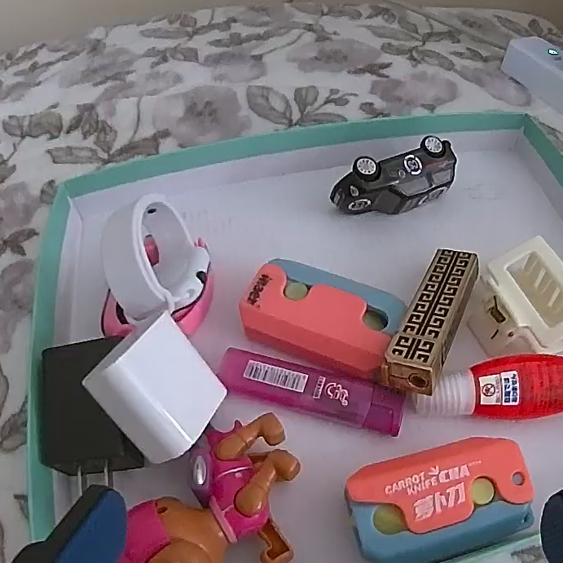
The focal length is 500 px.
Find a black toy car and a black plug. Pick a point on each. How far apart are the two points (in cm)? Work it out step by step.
Black toy car: at (395, 177), depth ≈ 24.6 cm
Black plug: at (73, 413), depth ≈ 18.2 cm
Offset in the image plane ≈ 17.8 cm
Depth offset = 24.6 - 18.2 = 6.4 cm
Straight-line distance = sqrt(offset in the image plane^2 + depth offset^2) = sqrt(17.8^2 + 6.4^2) = 18.9 cm
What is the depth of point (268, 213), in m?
0.27
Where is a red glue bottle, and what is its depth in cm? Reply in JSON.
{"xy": [517, 389], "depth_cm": 19.7}
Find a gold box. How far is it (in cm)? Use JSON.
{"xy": [432, 323], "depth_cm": 20.2}
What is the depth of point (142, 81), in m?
0.35
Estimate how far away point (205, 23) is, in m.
0.40
